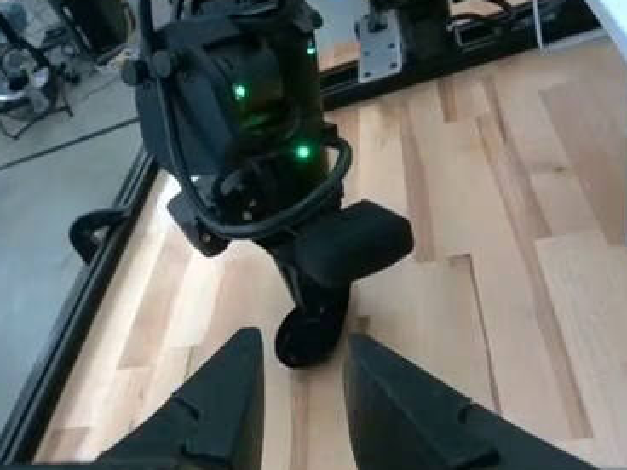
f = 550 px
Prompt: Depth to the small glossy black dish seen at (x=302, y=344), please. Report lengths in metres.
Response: around 0.397m

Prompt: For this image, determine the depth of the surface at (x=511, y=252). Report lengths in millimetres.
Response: around 417mm

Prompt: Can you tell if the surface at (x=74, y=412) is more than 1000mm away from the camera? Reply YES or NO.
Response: NO

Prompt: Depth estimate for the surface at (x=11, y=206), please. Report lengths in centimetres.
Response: around 299.2cm

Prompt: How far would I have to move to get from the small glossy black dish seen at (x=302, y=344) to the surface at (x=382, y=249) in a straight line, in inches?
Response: around 4.5in

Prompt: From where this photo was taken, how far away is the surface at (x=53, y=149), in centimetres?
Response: around 336.0cm

